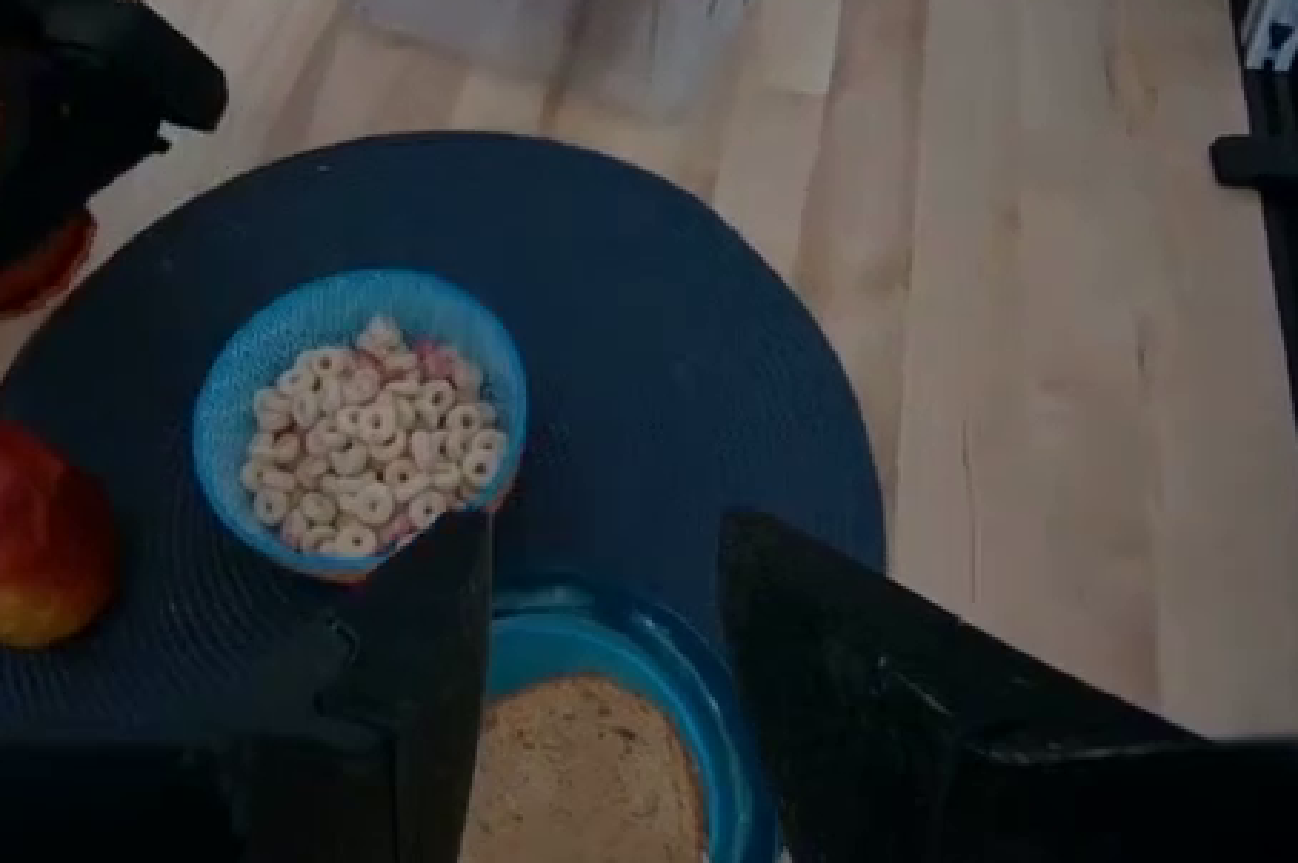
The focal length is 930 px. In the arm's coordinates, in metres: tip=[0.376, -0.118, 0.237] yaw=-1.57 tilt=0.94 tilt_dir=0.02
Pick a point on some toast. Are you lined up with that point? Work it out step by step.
Toast: at (584, 792)
Spot straight below the gripper: (584, 847)
Gap right in the image ≈ 0.000 m
Gap up in the image ≈ 0.017 m
Image right, in the arm's axes = (cos(yaw), sin(yaw)) = (cos(-1.57), sin(-1.57)) = (0.001, -1.000)
Image up, in the arm's axes = (-sin(yaw), cos(yaw)) = (1.000, 0.001)
Move = gap right * image right + gap up * image up = 0.000 * (0.001, -1.000) + 0.017 * (1.000, 0.001) = (0.017, 0.000) m
Goal = tip + move = (0.376, -0.118) + (0.017, 0.000) = (0.393, -0.118) m
Distance to move = sqrt(0.017^2 + 0.000^2) = 0.017 m
Lined up (within 0.02 m)? 0.017 < 0.02, so yes
